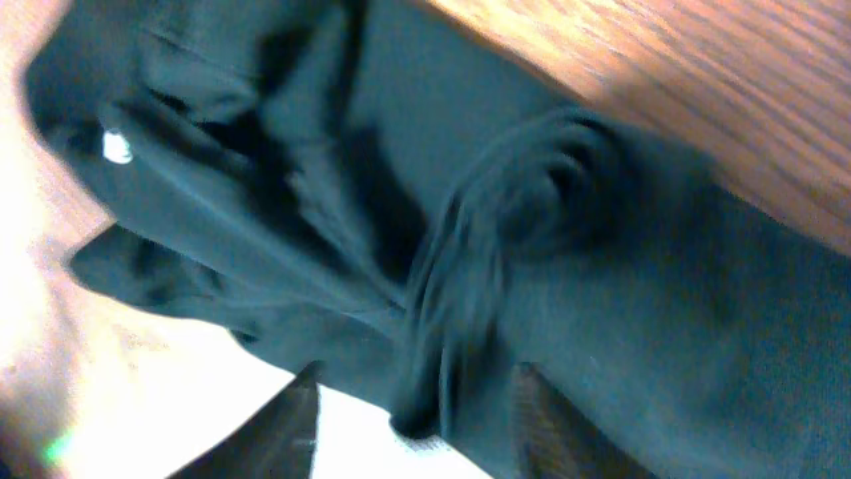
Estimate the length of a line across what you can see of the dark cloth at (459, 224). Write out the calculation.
Physical span: about 16.7 cm
Edge pixels: (377, 403), (529, 74)
Span in pixels = sqrt((529 - 377)^2 + (403 - 74)^2) = 362 px
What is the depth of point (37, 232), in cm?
29.1
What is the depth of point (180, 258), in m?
0.213
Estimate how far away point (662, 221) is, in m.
0.158
